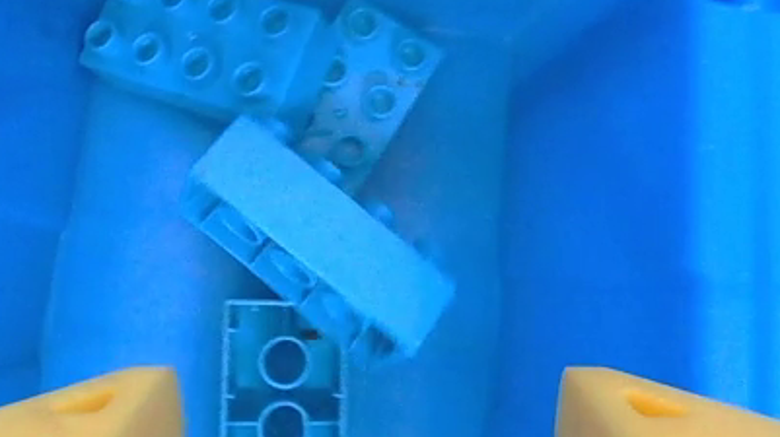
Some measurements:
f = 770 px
1. Gripper-to-light blue brick at 212,49 alignment offset, please. Give it in cm. A rough figure will do.
Left by 4 centimeters, up by 0 centimeters.
2. The blue lego at 329,257 closer than 16 centimeters to the fingertips?
Yes.
3. Along the approach vector, what's the offset from the TCP to the light blue brick at 212,49? Give it in cm. A rough figure will do.
12 centimeters.
